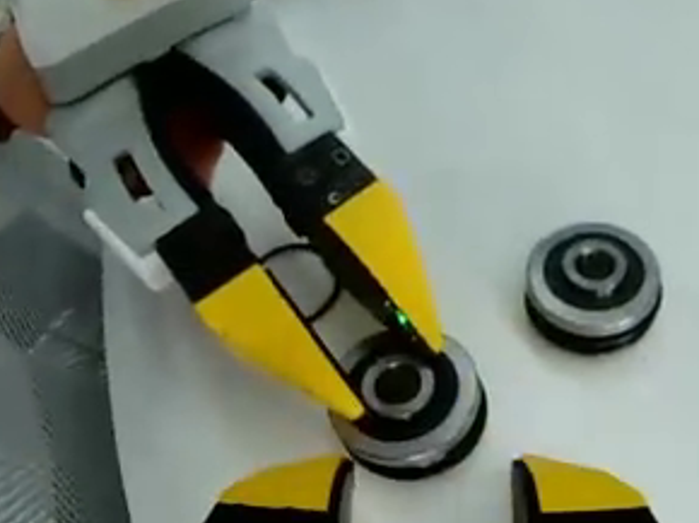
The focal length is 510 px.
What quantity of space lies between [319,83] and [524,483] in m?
0.12

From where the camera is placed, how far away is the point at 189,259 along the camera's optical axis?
0.416 ft

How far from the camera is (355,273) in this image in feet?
0.46

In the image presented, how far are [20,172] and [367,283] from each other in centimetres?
25.6

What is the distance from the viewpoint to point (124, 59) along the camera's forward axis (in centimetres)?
12.4

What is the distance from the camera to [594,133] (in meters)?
0.21

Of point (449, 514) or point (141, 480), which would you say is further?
point (141, 480)

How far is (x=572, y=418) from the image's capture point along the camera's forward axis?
0.13 m

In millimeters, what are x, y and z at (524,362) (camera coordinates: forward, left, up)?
(146, -52, -32)

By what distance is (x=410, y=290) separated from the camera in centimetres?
13.1

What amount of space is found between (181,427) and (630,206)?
0.603ft

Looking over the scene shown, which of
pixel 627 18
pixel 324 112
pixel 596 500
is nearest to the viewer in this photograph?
pixel 596 500

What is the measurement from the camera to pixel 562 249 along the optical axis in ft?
0.48

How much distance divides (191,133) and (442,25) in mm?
243

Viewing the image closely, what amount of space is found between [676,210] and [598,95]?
0.307ft

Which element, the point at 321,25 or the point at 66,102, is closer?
the point at 66,102

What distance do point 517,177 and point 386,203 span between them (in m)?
0.09

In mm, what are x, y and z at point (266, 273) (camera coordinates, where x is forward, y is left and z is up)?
(127, 21, -3)

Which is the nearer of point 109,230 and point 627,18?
point 109,230

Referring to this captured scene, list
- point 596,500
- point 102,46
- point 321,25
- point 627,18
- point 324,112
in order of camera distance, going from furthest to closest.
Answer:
point 321,25 → point 627,18 → point 324,112 → point 102,46 → point 596,500

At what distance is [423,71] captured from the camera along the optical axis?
11.41 inches

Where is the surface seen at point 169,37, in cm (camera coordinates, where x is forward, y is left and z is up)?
(12.9, 5.3, 6.1)

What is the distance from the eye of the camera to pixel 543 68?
26.0 centimetres
